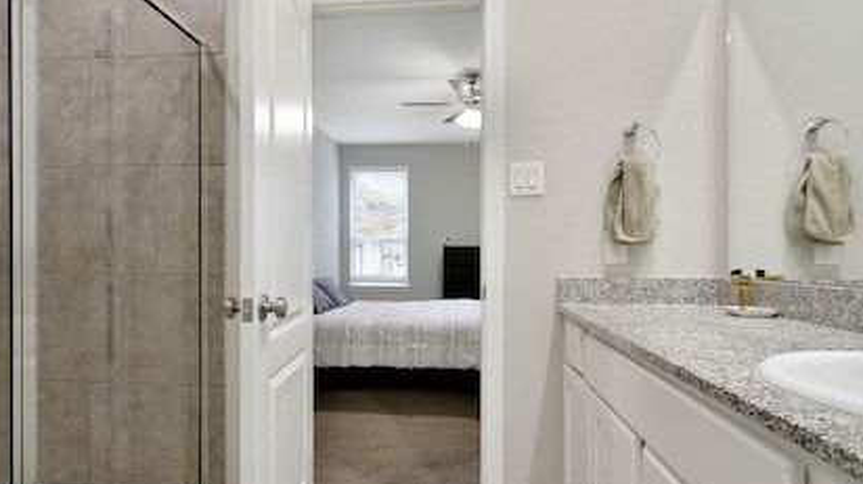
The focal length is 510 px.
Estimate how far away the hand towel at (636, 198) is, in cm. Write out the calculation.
Edges: (634, 150), (629, 245)
Physical size ≈ 32.6 cm
Size in pixels = √((634 − 629)² + (245 − 150)²) = 95 px
Depth = focal length × physical size ÷ size in pixels = 510 × 32.6 ÷ 95 = 175.0 cm
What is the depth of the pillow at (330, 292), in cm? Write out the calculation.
Edges: (315, 276), (343, 306)
Physical size ≈ 37.7 cm
Size in pixels = √((343 − 315)² + (306 − 276)²) = 41 px
Depth = focal length × physical size ÷ size in pixels = 510 × 37.7 ÷ 41 = 469.0 cm
